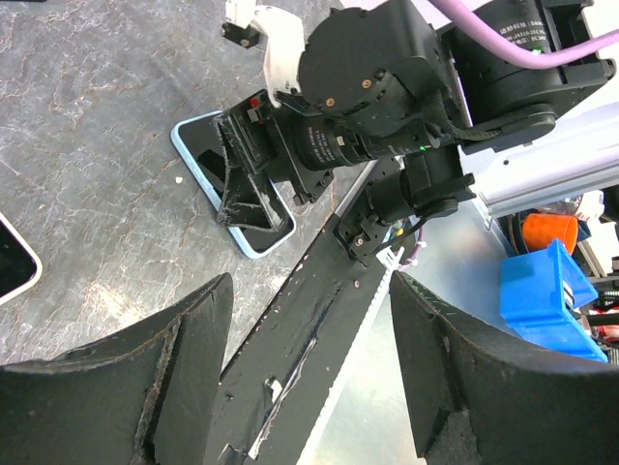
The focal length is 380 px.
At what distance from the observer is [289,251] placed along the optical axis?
1.394ft

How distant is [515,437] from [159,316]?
85mm

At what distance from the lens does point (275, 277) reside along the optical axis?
0.403 m

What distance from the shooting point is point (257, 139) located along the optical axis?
0.288 metres

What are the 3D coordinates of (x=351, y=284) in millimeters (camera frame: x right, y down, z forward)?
(45, 63, 472)

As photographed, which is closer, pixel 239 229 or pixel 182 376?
pixel 182 376

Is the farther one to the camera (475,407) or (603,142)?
(603,142)

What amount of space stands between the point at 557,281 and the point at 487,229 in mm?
168

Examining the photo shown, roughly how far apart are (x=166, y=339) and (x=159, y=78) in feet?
1.169

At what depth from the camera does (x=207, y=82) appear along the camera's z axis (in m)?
0.408

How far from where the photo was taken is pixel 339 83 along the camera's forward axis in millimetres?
197

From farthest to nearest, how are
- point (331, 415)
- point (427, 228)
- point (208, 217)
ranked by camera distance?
point (427, 228) > point (331, 415) > point (208, 217)

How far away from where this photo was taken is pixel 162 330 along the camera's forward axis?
0.090 meters

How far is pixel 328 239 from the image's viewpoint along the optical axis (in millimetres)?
467

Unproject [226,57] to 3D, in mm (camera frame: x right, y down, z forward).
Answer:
(-102, -203, 435)

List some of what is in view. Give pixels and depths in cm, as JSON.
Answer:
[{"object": "phone", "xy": [201, 147], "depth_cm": 37.3}]

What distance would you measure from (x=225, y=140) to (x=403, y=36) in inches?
5.99

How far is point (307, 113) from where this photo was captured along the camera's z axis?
0.273m
